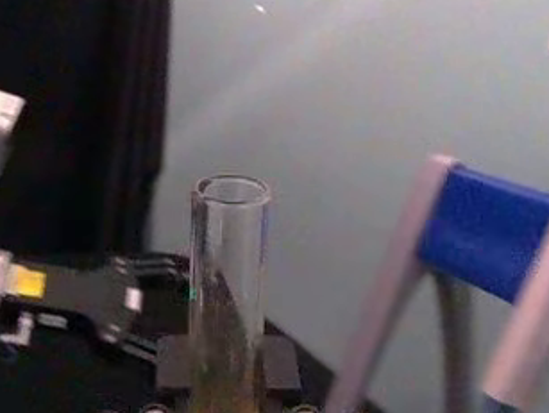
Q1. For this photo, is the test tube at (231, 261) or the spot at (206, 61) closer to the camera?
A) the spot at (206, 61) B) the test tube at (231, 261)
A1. B

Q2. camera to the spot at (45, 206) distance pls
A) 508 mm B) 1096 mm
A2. B

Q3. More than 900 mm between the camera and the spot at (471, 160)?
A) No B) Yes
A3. A

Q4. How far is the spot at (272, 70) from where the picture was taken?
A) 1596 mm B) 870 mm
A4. B

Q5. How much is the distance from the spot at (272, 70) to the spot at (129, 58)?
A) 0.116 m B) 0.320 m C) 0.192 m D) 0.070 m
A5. B

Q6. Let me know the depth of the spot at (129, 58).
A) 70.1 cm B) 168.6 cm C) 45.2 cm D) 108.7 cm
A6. D

